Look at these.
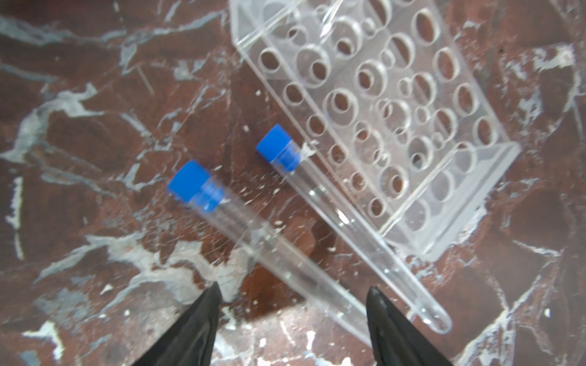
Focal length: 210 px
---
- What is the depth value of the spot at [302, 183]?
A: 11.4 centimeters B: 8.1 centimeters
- A
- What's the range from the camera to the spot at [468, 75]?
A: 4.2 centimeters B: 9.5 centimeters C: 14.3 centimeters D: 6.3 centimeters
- C
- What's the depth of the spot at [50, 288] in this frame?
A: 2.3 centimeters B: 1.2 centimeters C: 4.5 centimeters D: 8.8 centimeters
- D
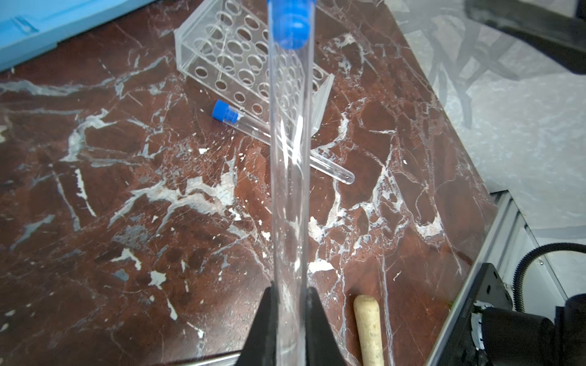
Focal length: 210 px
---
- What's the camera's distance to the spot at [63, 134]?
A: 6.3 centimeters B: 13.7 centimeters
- B
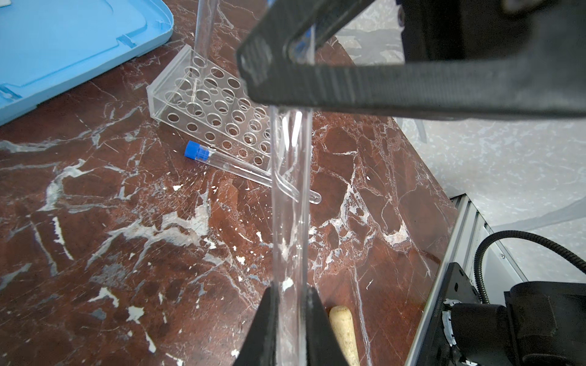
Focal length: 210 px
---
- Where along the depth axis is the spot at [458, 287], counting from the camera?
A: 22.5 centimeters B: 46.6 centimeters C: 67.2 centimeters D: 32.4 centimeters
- D
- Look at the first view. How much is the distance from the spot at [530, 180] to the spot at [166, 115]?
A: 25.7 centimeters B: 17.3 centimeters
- A
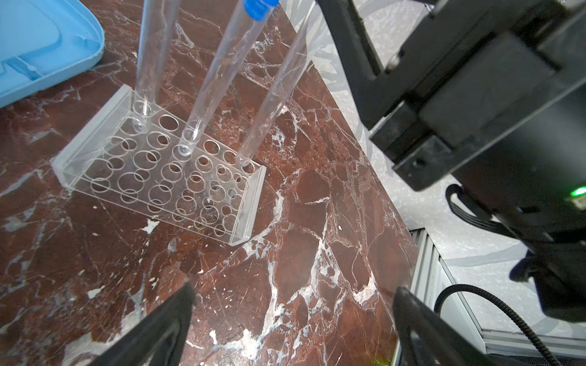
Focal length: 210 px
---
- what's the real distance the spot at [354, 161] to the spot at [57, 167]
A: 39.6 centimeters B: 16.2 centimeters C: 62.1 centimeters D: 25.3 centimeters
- A
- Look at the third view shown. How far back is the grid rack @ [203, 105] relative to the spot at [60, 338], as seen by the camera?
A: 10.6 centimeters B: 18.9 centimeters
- A
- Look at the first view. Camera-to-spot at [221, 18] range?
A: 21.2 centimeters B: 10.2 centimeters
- B
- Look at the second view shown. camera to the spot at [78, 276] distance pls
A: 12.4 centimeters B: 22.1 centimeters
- A
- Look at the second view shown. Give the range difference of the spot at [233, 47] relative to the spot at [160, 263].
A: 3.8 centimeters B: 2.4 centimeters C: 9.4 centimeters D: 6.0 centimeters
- A
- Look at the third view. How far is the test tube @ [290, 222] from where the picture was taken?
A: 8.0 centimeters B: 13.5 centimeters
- A
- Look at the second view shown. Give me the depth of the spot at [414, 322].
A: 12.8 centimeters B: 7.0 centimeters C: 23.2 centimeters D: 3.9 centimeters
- C
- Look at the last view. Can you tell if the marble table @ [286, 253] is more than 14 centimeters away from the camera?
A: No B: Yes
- B
